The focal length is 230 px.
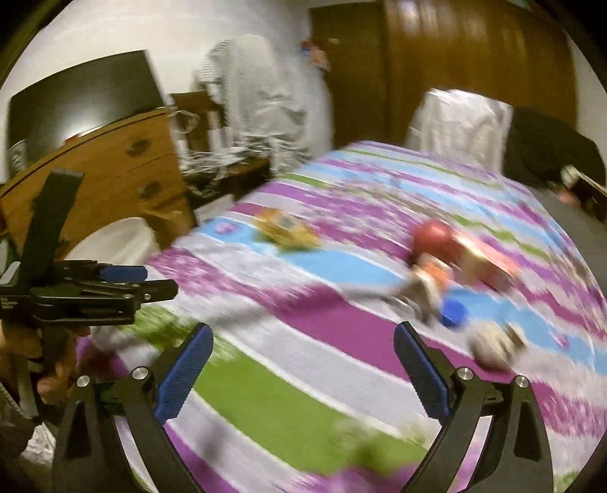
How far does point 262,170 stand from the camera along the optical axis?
3.961 ft

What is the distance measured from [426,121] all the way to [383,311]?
1.489m

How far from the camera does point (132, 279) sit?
0.674ft

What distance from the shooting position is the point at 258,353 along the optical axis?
0.652 feet

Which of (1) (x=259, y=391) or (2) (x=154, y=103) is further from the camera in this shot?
(2) (x=154, y=103)

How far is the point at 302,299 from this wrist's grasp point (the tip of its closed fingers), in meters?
0.109

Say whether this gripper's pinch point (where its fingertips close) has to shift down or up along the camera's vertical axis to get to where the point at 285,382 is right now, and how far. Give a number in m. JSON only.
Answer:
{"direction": "down", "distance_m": 0.066}

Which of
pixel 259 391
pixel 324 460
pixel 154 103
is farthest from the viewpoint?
pixel 154 103

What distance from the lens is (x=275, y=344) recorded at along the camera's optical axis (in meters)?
0.208

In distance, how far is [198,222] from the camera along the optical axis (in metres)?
1.034

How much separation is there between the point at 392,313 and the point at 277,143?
1248mm

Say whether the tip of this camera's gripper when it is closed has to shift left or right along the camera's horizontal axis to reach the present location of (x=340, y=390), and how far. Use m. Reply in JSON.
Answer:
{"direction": "right", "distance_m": 0.029}

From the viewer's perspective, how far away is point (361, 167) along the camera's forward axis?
691mm

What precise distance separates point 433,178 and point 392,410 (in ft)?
2.358

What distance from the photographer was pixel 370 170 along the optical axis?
2.168 ft

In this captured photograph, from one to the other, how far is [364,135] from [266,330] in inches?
101.55

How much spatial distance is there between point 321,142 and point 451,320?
1.884 meters

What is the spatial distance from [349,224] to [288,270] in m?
0.162

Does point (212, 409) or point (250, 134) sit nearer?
point (212, 409)

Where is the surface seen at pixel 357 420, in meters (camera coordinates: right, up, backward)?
(0.042, -0.124, -0.146)

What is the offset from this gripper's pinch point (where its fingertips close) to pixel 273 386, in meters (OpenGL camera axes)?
(-0.026, -0.069, -0.044)

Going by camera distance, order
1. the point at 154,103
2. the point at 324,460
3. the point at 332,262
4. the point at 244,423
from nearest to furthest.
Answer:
the point at 324,460 → the point at 244,423 → the point at 332,262 → the point at 154,103

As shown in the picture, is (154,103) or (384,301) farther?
(154,103)

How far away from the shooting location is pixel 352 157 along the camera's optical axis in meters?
0.812

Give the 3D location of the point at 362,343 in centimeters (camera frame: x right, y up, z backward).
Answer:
(5.6, -7.9, -20.7)

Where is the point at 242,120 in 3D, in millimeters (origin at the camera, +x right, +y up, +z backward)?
(-375, 864, -1222)

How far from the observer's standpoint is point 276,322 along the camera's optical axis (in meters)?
0.228
